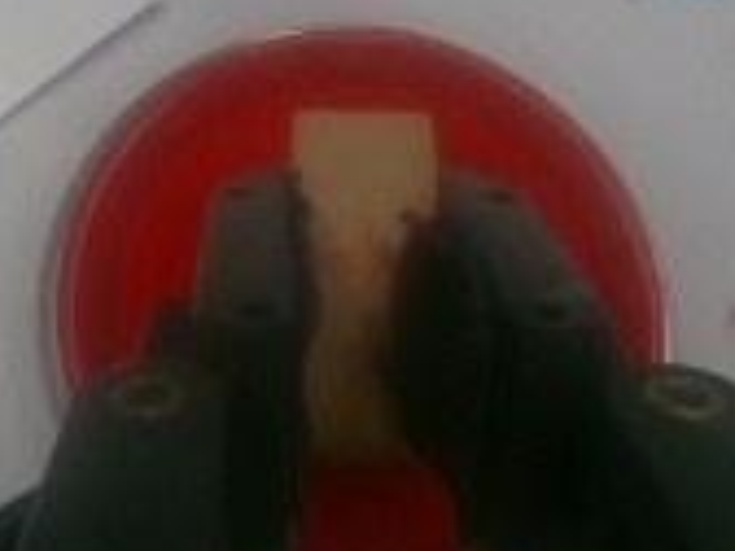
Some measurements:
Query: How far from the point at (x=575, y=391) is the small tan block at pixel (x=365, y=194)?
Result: 0.034 meters
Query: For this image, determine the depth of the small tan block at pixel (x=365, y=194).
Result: 0.103 meters
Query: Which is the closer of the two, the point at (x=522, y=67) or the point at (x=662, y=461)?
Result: the point at (x=662, y=461)
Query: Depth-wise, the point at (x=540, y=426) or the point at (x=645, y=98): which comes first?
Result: the point at (x=540, y=426)
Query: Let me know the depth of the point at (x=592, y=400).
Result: 0.078 meters
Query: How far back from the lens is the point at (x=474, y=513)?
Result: 0.084 meters
